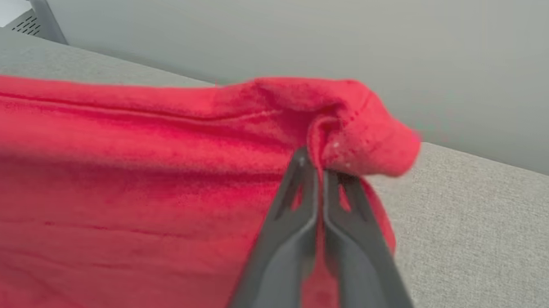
Q: Give me the depth of pixel 535,145.
A: Estimated at 55.9 centimetres.
Q: Which one is more distant from the lens: pixel 227,55 or pixel 432,110?
A: Pixel 227,55, I'd say.
Q: Compare the depth of pixel 490,126 and pixel 187,148; which is closer to the camera?
A: Closer: pixel 187,148
Q: What distance is pixel 342,58 from the camera at?
A: Estimated at 61.2 centimetres.
Q: What's the spatial distance between pixel 342,58 and pixel 535,145?
A: roughly 31.3 centimetres
Q: How far away does pixel 476,220 sit from the point where this was shot?
A: It's 37.5 centimetres away.
Q: Taking depth into account, what's the distance between pixel 227,55 and pixel 490,126?
A: I get 45.9 centimetres.
